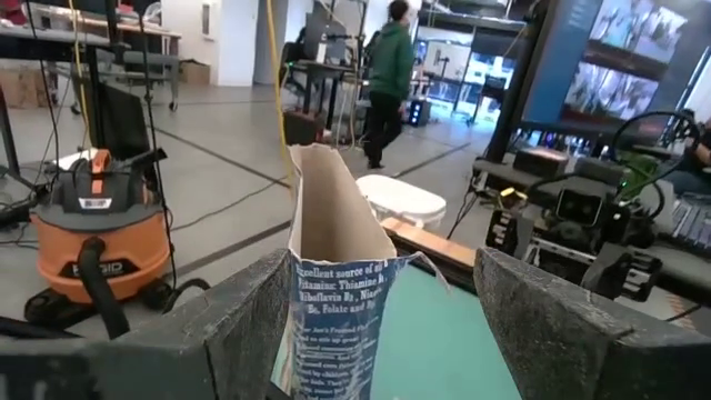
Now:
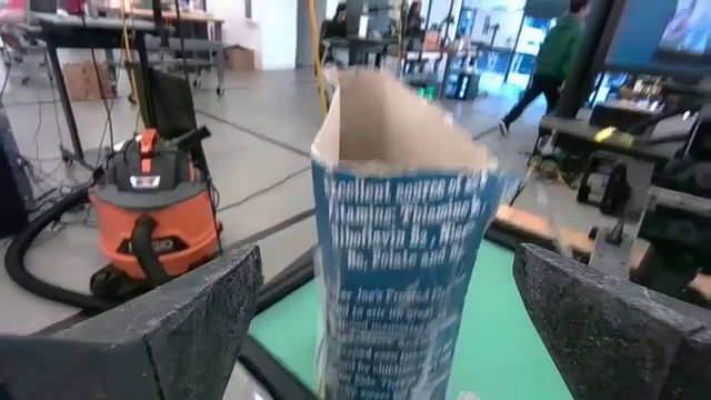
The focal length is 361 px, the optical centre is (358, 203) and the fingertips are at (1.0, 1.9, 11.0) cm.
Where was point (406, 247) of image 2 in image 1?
[341, 303]
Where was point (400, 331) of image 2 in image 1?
[338, 351]
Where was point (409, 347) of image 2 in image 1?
[344, 360]
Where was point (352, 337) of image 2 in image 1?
[310, 355]
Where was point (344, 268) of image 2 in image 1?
[307, 315]
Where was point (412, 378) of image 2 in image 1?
[346, 380]
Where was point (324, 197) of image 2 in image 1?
[296, 275]
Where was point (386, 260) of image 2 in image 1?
[330, 310]
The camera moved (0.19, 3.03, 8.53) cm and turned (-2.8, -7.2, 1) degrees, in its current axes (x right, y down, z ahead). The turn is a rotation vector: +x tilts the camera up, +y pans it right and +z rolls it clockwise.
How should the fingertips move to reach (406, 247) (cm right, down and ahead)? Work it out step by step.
Match in image 1: (341, 303)
Lens distortion: small
Without the rotation = (341, 303) rotated by (2.8, 7.2, -1) degrees = (388, 284)
Shift in y = 284 - 247 = 37 px
Pixels from centre = 284 - 203 = 81 px
Depth = (focal length * move down - pixels from centre * move ahead) / shift = (361 * 3.03 - 81 * 8.53) / 37 = (1093.83 - 690.93) / 37 = 402.9 / 37 = 10.9 cm
Right of the camera = (x - centre x) * depth / focal length = (406 - 358) * 10.9 / 361 = 1.4 cm
Down from the camera = (y - centre y) * depth / focal length = (247 - 203) * 10.9 / 361 = 1.3 cm
Offset = (right, down, depth) - fingertips = (1.4, 1.3, 10.9) - (1.0, 1.9, 11.0) = (0.4, -0.6, -0.1) cm
Would the fingertips close on that exact spot? yes
